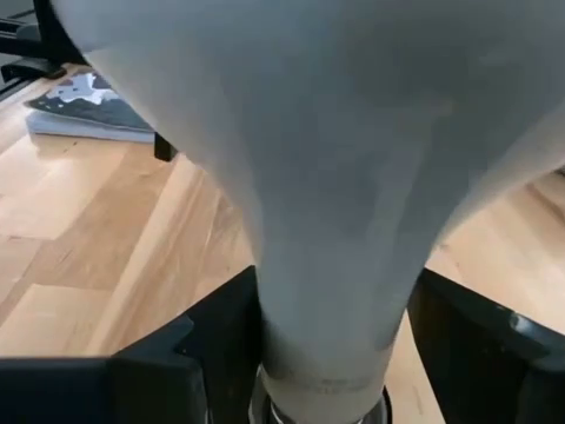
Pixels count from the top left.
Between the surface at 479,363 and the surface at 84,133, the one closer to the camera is the surface at 479,363.
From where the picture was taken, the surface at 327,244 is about 6.8 centimetres away.
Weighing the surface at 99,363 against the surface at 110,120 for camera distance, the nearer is the surface at 99,363.
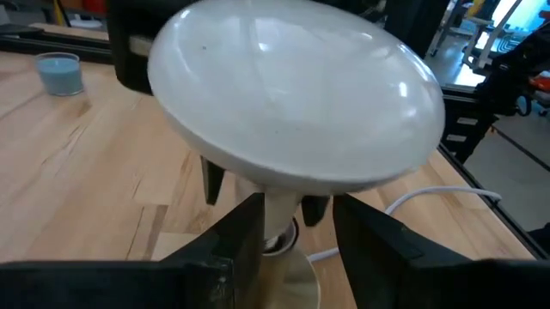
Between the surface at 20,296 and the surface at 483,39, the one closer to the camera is the surface at 20,296.
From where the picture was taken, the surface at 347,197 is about 9.6 centimetres away.
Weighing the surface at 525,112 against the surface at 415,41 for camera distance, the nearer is the surface at 415,41.
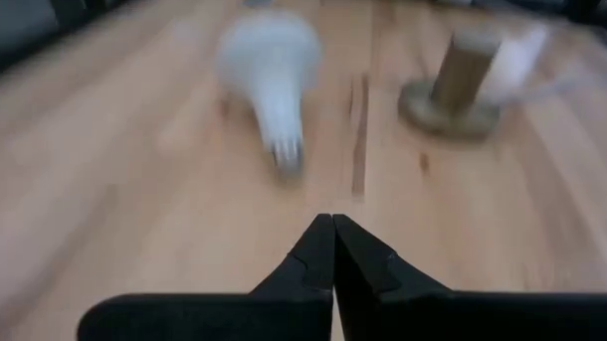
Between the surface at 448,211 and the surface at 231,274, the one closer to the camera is the surface at 231,274.
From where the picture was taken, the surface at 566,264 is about 22.0 centimetres away.
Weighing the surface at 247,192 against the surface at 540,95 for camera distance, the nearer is the surface at 247,192.
